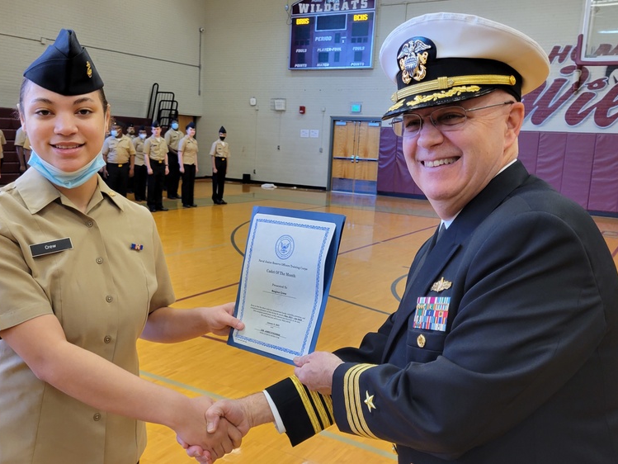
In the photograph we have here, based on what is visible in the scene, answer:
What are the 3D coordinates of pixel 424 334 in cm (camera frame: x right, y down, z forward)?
(27, 24, 129)

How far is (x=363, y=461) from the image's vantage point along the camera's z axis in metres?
2.92

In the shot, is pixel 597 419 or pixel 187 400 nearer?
pixel 597 419

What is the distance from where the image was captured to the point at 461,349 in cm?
113

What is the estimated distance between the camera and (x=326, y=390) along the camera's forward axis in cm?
144

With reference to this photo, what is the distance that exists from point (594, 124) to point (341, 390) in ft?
48.3

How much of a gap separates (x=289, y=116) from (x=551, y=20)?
8061 millimetres

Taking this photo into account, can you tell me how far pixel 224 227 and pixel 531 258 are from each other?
29.8 ft

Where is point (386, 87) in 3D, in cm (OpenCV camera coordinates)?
(229, -430, 1652)

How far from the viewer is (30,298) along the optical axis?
1.26 m

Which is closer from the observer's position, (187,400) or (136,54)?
(187,400)

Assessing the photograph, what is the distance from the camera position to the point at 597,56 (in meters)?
13.5

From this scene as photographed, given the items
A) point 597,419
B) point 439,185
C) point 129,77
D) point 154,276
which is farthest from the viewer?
point 129,77

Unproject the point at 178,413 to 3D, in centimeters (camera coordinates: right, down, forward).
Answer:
(-34, 47, 142)

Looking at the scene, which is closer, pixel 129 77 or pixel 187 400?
pixel 187 400

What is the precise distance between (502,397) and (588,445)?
240 millimetres

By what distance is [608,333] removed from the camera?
3.83ft

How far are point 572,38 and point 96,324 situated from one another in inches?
600

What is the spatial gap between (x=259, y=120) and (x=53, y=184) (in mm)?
17853

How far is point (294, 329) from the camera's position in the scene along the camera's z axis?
1.78 metres

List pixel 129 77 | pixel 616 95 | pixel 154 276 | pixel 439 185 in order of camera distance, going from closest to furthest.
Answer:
pixel 439 185, pixel 154 276, pixel 616 95, pixel 129 77

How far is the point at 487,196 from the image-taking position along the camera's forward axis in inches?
53.4

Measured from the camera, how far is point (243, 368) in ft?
13.1
